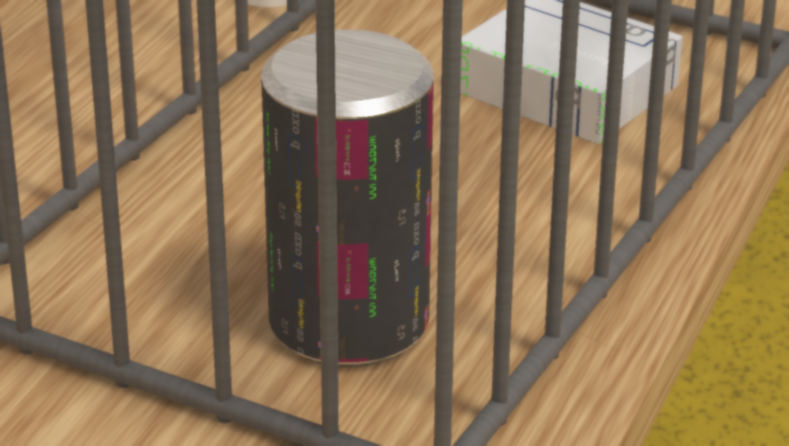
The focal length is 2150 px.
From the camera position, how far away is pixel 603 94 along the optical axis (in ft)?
3.270

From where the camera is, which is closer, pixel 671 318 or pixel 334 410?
pixel 334 410

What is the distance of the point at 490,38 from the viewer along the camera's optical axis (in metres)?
1.039

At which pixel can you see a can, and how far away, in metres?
[367,195], 0.815 metres

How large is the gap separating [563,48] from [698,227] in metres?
0.188

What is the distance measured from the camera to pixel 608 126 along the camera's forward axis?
0.859 meters

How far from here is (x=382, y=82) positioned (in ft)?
2.656

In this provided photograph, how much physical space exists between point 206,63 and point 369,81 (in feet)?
0.280

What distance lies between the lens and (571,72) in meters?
0.796

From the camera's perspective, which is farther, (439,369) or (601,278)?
(601,278)

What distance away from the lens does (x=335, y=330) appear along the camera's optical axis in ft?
2.564

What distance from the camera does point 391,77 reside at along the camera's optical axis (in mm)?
813

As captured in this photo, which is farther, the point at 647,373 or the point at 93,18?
the point at 647,373

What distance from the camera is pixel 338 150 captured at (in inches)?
31.63

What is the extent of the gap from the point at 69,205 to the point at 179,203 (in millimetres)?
49

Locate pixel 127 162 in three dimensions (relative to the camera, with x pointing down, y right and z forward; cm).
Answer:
(-2.8, -12.3, 98.8)

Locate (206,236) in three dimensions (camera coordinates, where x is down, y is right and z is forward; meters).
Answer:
(0.006, -0.083, 0.943)
